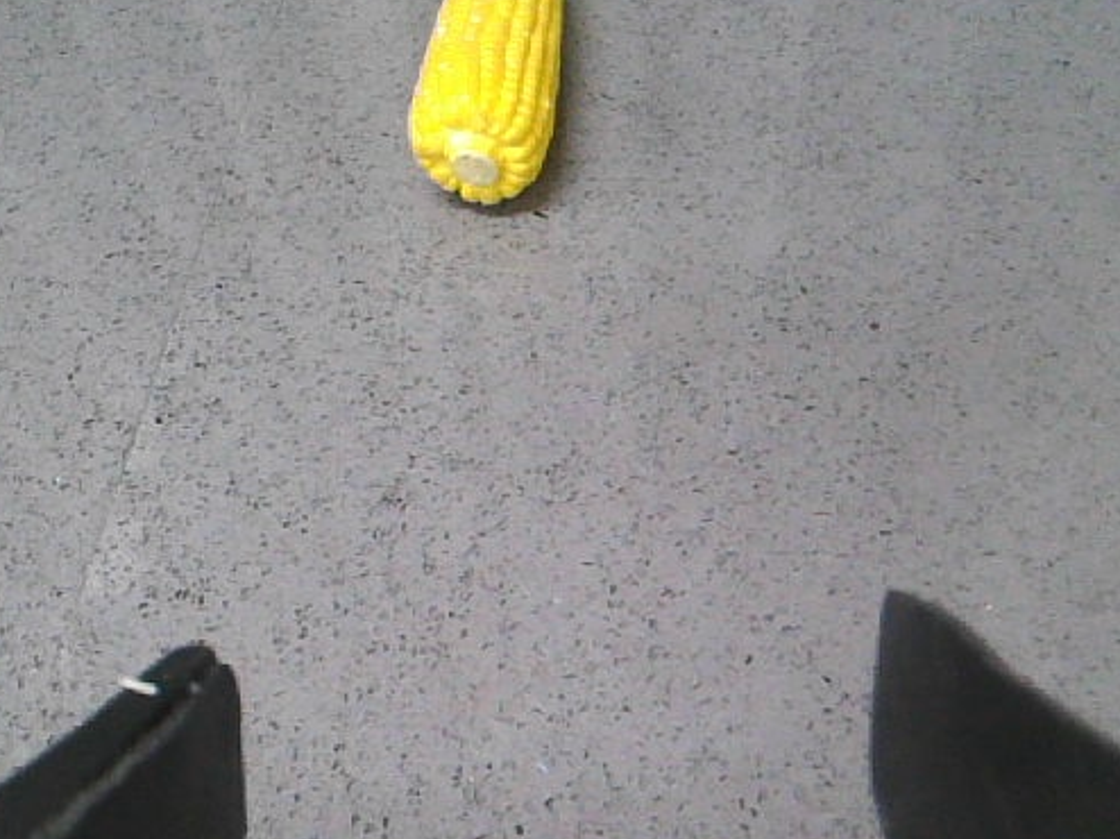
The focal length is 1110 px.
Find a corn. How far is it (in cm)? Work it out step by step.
Pixel: (481, 121)
Edges: (429, 42), (558, 64)
Size in pixels = √((558 - 429)² + (64 - 42)²) = 131 px
Real size ≈ 4.9 cm
Depth = focal length × real size / size in pixels = 1110 × 4.9 / 131 = 41.5 cm
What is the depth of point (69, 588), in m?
0.320
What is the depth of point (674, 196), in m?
0.419
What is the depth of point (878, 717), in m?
0.117
